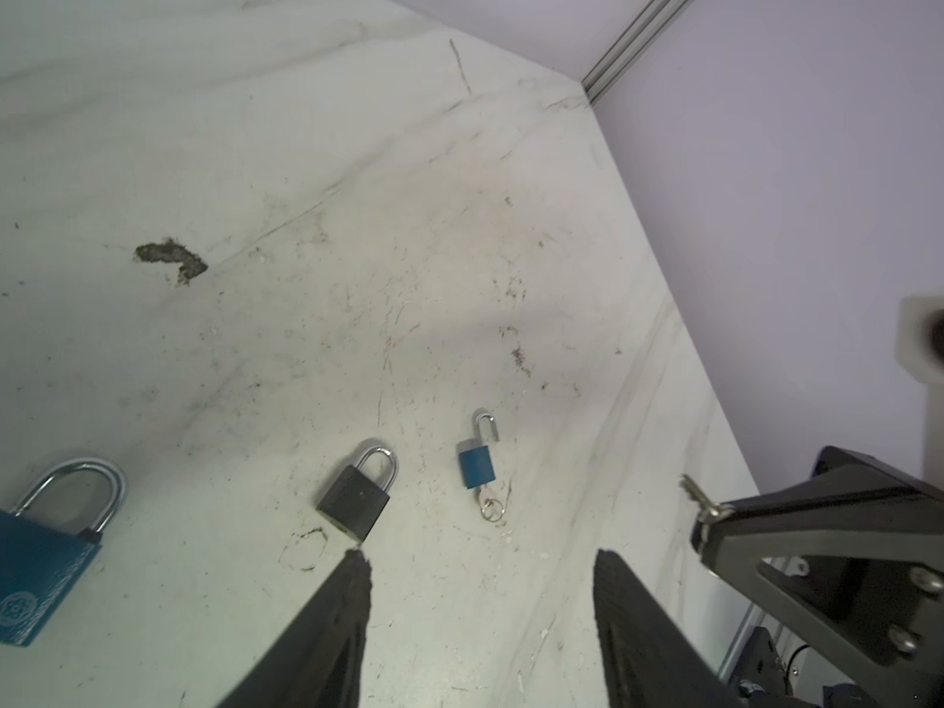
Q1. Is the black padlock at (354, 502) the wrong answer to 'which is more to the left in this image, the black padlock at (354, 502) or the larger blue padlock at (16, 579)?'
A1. Yes

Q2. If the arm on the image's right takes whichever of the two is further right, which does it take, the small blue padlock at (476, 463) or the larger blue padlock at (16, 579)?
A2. The small blue padlock

